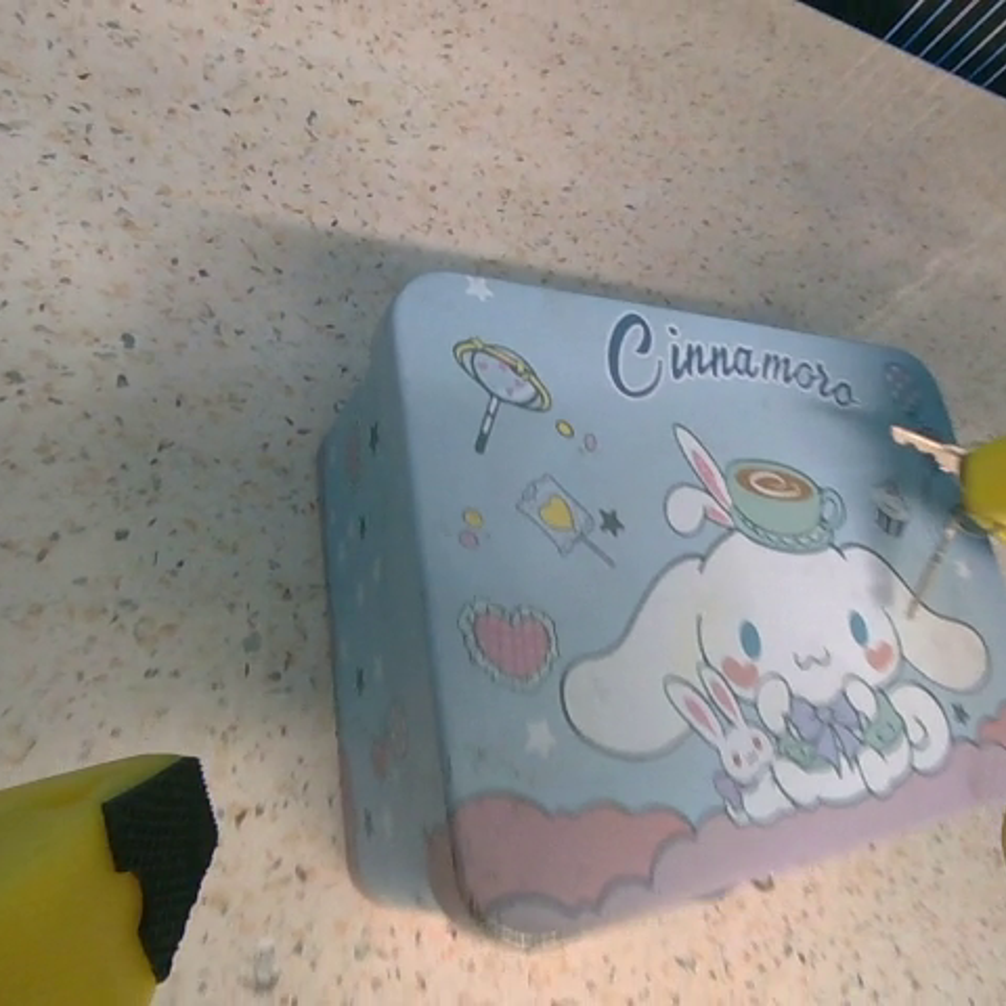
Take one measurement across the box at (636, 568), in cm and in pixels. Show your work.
True size ≈ 12.8 cm
Edges: (559, 293), (726, 888)
Size in the image = √((726 − 559)² + (888 − 293)²) = 618 px
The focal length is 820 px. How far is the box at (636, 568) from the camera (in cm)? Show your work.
Distance = focal length × true size ÷ size in the image = 820 × 12.8 ÷ 618 = 17.0 cm
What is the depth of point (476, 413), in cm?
16.1
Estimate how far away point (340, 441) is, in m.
0.198
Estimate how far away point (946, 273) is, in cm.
43.7
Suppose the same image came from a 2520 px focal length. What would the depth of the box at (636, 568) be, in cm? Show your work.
Distance = focal length × true size ÷ size in the image = 2520 × 12.8 ÷ 618 = 52.2 cm
